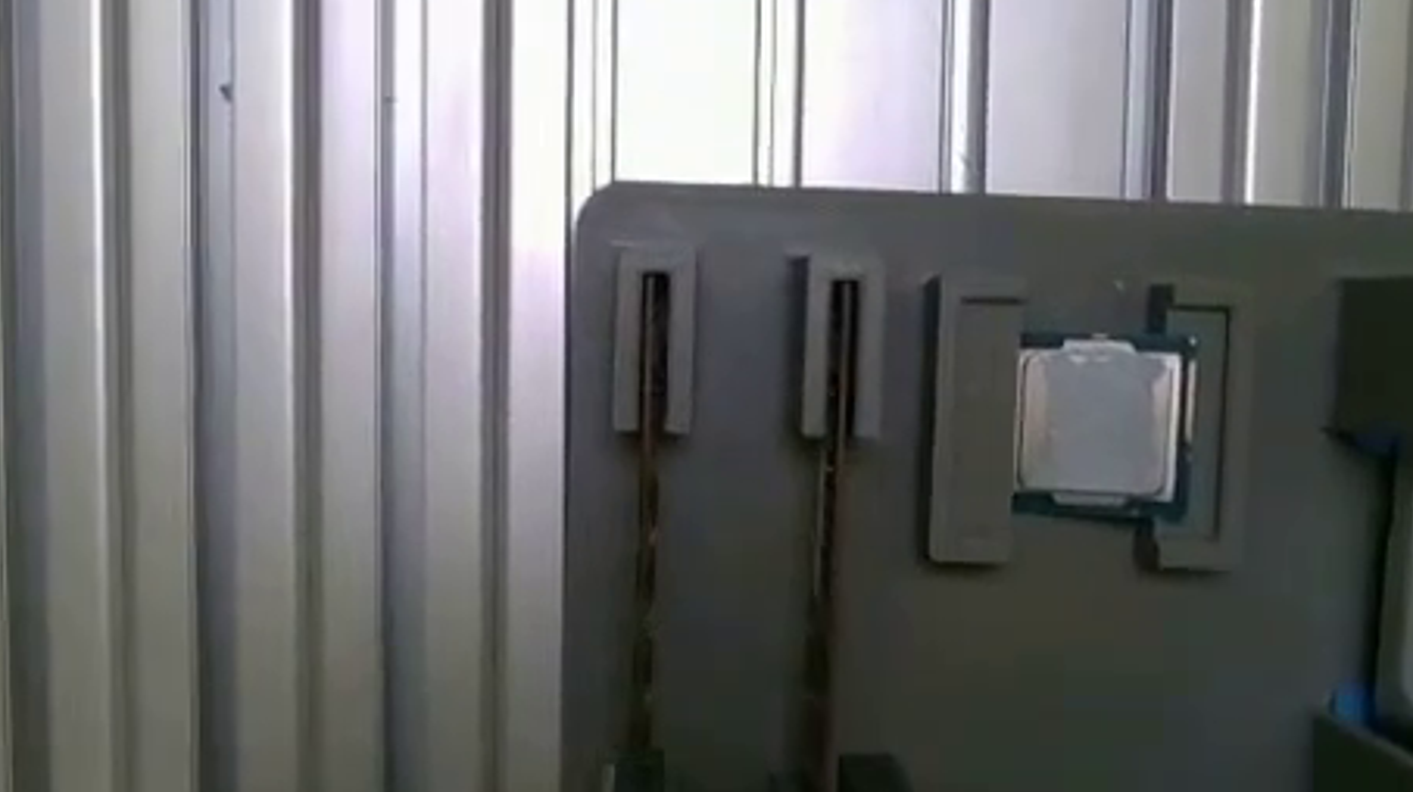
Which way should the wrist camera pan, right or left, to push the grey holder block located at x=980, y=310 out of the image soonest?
left

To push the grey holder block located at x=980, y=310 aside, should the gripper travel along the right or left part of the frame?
right

